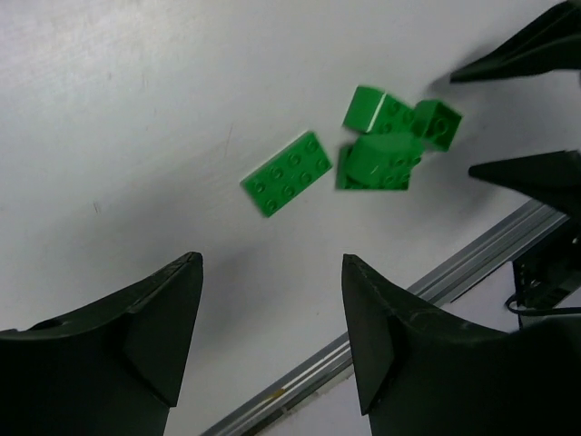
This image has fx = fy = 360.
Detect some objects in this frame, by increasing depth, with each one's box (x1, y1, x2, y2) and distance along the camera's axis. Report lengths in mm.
green toy brick: [344, 133, 424, 188]; 244 mm
green toy brick: [241, 132, 332, 217]; 251 mm
green toy brick: [343, 85, 415, 134]; 258 mm
green toy brick: [412, 100, 462, 152]; 278 mm
green toy brick: [336, 145, 411, 191]; 290 mm

